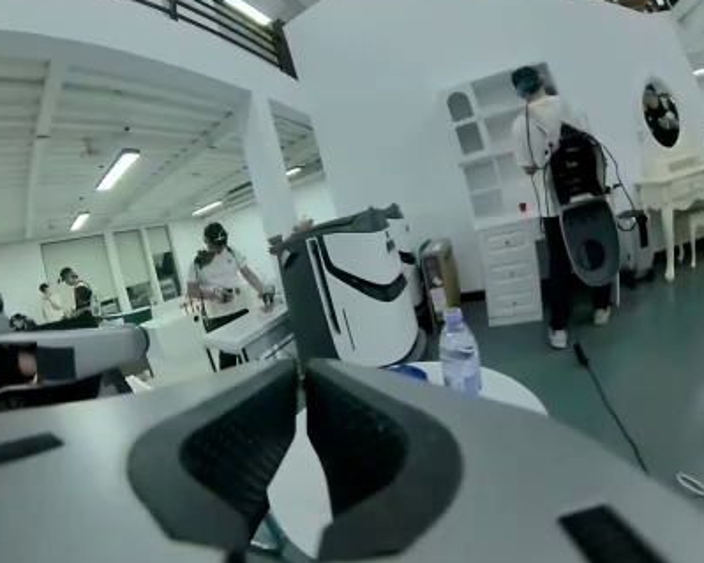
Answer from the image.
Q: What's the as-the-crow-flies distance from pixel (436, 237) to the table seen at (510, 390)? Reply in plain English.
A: It comes to 2.09 m.
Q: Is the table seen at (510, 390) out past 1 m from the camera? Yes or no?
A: no
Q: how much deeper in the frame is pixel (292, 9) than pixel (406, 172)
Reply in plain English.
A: Close to 0.68 m.
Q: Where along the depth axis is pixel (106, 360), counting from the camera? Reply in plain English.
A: Roughly 0.12 m.
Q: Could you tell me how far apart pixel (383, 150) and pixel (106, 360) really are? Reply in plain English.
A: It comes to 2.63 m.
